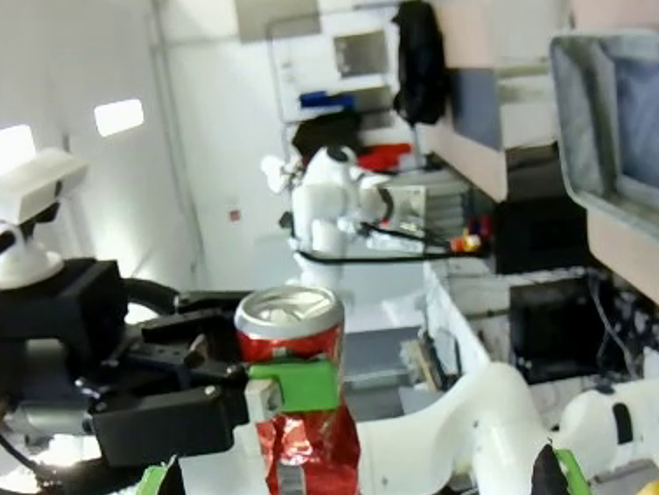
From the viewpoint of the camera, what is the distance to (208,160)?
586.4 centimetres

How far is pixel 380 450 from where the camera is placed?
2.512ft

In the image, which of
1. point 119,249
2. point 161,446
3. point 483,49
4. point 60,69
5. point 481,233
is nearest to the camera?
point 161,446

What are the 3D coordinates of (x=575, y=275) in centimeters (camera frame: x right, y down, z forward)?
(112.5, 11.4, 279.5)

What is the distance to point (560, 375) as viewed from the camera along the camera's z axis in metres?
2.784

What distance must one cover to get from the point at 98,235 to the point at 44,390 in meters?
3.523

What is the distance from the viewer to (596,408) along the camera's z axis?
30.69 inches

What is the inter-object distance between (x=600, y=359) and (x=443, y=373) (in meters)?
0.741

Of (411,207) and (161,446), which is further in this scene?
(411,207)

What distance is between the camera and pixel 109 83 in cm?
418.8

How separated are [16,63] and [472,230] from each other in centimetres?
230.8

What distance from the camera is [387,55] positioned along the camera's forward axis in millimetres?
5707

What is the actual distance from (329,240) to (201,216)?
163.99 inches

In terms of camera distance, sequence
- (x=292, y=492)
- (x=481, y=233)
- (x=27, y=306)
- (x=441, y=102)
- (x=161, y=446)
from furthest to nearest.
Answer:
(x=441, y=102)
(x=481, y=233)
(x=292, y=492)
(x=27, y=306)
(x=161, y=446)

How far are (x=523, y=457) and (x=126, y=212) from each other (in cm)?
380.0

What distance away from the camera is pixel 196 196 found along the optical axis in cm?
591.4

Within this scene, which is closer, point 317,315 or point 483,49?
point 317,315

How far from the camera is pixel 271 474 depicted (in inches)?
12.14

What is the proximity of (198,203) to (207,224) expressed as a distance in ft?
0.700

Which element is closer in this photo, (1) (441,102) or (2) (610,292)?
(1) (441,102)

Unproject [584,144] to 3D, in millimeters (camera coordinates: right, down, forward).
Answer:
(334, -139, 796)

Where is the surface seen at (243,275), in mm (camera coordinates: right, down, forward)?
(-805, 259, 6027)

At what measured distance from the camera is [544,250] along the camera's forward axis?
1899 mm
